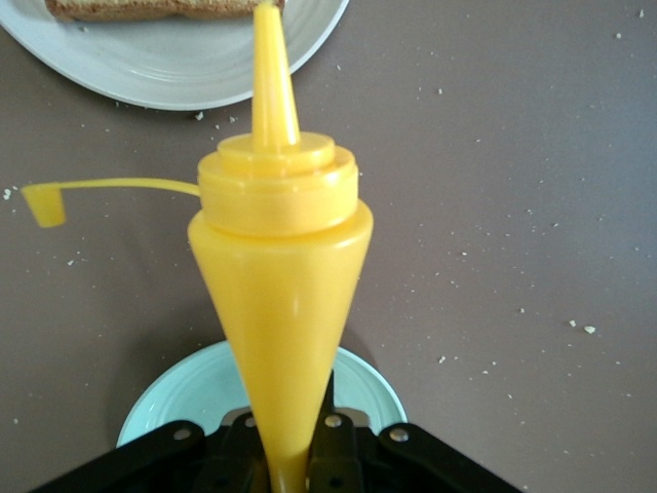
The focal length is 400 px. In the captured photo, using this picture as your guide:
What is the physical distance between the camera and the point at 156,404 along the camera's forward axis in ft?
0.83

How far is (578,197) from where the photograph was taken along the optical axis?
285 millimetres

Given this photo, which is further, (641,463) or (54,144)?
(641,463)

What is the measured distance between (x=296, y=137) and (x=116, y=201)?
0.642 feet

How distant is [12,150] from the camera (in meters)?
0.23

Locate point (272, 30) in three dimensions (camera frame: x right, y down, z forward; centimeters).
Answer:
(-1.2, -4.4, 8.0)

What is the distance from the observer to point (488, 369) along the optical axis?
310mm

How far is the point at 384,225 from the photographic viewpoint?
0.881ft

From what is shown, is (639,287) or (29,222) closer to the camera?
(29,222)

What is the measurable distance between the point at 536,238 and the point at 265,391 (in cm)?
25.7

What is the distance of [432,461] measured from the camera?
0.10 m

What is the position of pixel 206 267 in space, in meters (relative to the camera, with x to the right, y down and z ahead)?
(-0.027, 0.004, 0.085)

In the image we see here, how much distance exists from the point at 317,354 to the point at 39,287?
0.23 metres

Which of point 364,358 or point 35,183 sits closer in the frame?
point 35,183

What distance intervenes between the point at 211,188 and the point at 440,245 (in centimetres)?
22.2

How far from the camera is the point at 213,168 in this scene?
84 millimetres

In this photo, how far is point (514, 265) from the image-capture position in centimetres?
29.1

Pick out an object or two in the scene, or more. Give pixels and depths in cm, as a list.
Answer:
- yellow plastic squeeze bottle (279,288): 8.1 cm
